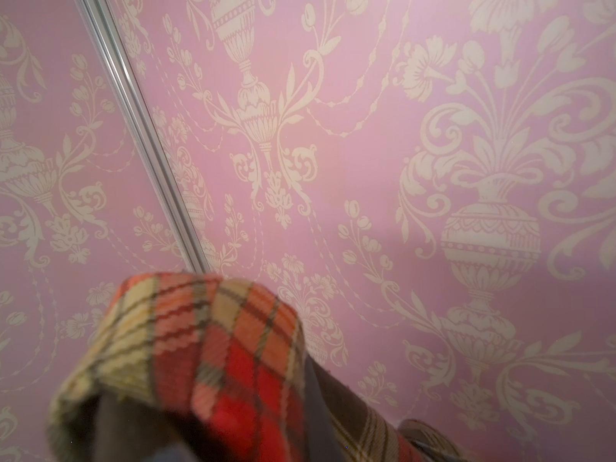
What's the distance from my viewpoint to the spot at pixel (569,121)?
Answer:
Approximately 21 cm
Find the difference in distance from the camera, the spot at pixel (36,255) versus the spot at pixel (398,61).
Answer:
Approximately 18 cm
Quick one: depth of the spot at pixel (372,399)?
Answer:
Approximately 51 cm
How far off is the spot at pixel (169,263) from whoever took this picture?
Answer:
Approximately 62 cm
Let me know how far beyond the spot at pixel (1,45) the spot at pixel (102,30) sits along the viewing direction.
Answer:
Approximately 8 cm
